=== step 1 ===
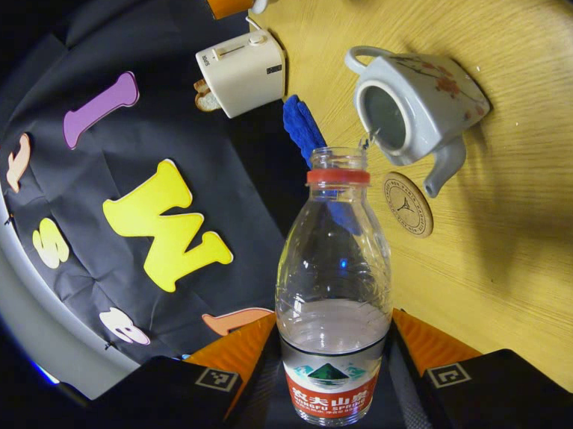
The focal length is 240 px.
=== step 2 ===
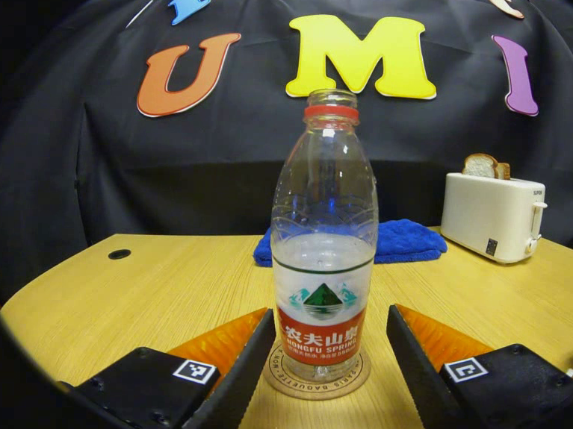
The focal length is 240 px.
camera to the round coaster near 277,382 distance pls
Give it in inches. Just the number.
5.4

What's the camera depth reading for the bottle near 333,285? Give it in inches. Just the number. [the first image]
3.8

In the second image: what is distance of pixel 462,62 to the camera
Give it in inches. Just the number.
13.0

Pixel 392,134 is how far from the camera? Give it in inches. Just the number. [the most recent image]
16.9

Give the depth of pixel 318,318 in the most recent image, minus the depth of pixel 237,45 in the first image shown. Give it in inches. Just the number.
-11.4

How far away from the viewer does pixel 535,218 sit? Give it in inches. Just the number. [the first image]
4.5

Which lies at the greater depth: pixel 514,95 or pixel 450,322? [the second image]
pixel 514,95

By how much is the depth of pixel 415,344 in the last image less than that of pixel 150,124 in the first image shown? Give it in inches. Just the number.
17.1

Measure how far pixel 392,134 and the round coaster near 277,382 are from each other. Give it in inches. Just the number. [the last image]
19.7

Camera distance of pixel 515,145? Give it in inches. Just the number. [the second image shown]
13.9

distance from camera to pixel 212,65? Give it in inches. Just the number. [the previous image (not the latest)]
16.2

